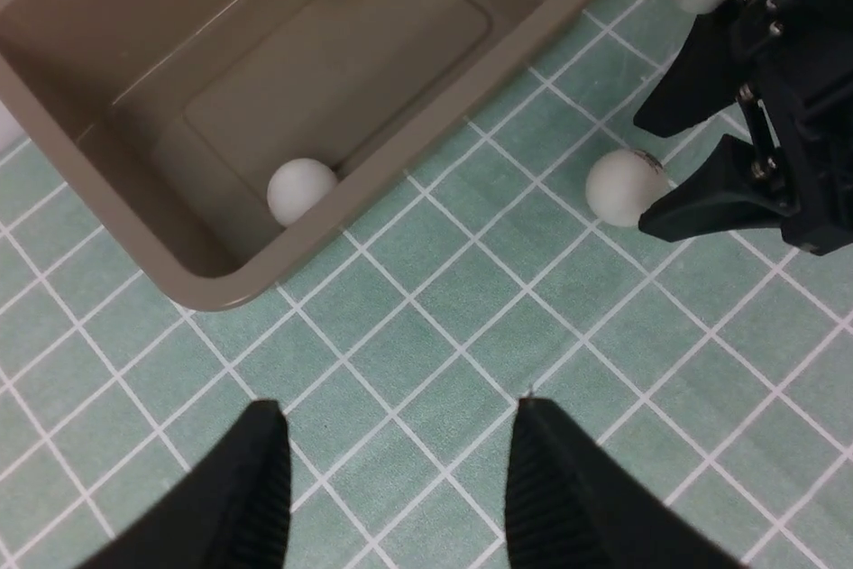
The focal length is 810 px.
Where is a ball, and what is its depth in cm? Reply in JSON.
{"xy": [626, 184], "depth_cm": 38.8}
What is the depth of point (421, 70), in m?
0.467
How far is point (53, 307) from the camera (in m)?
0.457
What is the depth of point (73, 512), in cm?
41.5
